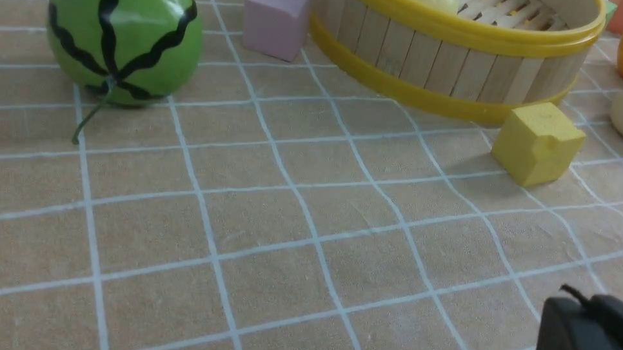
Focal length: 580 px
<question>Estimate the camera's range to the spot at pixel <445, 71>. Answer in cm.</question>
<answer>About 35.7 centimetres.</answer>
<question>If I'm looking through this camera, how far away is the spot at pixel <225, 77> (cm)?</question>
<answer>About 35.8 centimetres.</answer>
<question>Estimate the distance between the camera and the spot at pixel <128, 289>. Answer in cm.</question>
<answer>About 23.8 centimetres.</answer>
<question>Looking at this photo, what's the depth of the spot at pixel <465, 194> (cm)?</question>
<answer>About 32.1 centimetres.</answer>
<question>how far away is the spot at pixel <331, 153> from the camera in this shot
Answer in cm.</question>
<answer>About 32.4 centimetres.</answer>
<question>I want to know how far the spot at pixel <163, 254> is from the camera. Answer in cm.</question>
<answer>About 25.3 centimetres.</answer>
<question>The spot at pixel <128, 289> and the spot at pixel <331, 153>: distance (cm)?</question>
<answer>About 13.3 centimetres.</answer>
